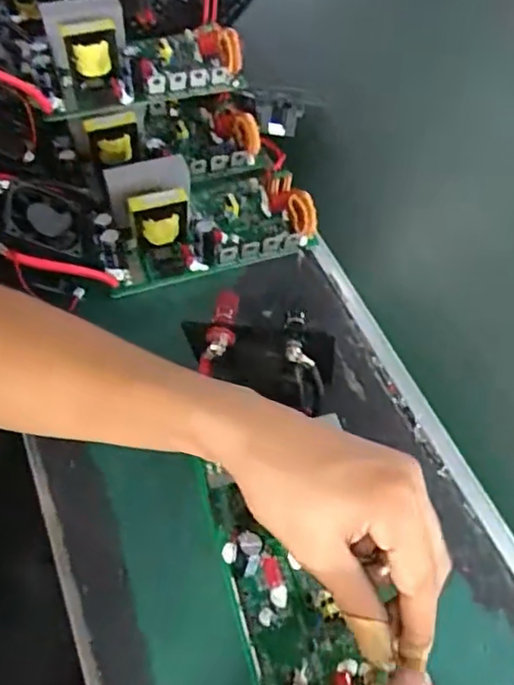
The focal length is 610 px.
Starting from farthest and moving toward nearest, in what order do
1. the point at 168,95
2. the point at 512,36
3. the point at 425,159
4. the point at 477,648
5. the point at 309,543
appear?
the point at 425,159, the point at 512,36, the point at 168,95, the point at 477,648, the point at 309,543

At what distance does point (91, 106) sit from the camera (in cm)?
55.9

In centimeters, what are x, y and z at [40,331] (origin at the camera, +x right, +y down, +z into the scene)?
(-12.1, -0.6, 33.9)

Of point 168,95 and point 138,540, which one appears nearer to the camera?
point 138,540

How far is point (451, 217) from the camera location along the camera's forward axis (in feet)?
5.704

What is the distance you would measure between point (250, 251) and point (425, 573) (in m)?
0.320

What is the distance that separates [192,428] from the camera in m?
0.313

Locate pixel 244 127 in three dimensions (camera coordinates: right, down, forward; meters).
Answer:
(-0.012, -0.207, 0.584)

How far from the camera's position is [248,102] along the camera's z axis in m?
0.605

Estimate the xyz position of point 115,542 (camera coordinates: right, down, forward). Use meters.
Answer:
(-0.093, 0.132, 0.401)

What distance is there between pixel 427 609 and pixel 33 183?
16.52 inches

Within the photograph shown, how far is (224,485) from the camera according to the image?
0.420 metres

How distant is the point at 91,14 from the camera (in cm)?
53.5

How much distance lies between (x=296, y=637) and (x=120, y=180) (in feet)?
1.205

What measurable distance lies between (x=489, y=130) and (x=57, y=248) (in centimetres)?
145.6

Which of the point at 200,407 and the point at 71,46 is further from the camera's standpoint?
the point at 71,46

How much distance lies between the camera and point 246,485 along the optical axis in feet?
0.974

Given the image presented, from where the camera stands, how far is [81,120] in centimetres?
54.2

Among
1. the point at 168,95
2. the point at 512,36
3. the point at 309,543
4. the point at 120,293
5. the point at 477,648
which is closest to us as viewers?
the point at 309,543

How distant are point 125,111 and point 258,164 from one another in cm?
13.6

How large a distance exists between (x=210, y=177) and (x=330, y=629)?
407mm

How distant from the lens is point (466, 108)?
1.683 meters

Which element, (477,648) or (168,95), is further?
(168,95)
